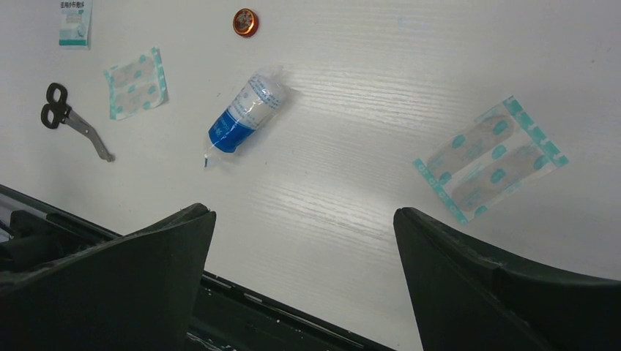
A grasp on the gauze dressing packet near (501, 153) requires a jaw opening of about 6.0 centimeters.
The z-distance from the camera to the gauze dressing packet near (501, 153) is 24.3 centimeters.
